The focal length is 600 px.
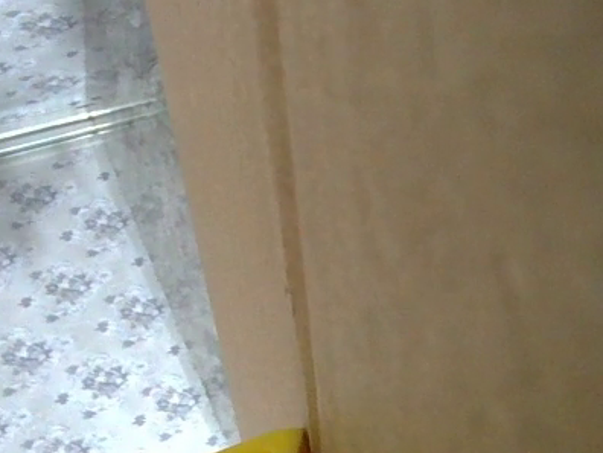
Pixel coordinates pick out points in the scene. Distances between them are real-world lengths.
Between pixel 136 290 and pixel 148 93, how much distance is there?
0.342m

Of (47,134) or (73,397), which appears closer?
(73,397)

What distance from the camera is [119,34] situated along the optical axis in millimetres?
470

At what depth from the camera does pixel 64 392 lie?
0.683 m

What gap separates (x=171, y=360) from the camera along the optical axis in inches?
28.61

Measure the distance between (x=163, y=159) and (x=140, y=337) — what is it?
1.024ft

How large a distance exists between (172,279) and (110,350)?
0.462 ft

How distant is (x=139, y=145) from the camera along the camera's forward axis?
0.554 m

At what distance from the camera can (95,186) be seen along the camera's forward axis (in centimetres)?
75.4

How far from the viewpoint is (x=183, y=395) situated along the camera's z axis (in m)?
0.720

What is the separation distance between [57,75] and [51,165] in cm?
13.2

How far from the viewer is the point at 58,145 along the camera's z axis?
0.749 m

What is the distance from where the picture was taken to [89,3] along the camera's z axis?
0.533 metres

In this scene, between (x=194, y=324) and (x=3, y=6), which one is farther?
(x=194, y=324)

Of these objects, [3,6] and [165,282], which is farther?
[165,282]

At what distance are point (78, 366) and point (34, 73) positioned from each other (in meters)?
0.323

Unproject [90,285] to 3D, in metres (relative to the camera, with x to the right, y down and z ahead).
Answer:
(-0.247, 0.070, 0.721)

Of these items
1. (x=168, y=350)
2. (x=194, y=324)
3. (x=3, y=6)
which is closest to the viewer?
(x=3, y=6)

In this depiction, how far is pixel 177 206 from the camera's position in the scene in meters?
0.501

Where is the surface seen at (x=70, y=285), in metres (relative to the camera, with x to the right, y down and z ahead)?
(-0.268, 0.069, 0.715)

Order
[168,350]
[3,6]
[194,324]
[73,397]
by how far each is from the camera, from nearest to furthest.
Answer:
[3,6], [194,324], [73,397], [168,350]

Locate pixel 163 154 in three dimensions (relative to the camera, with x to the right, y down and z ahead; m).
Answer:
(-0.108, -0.057, 0.479)
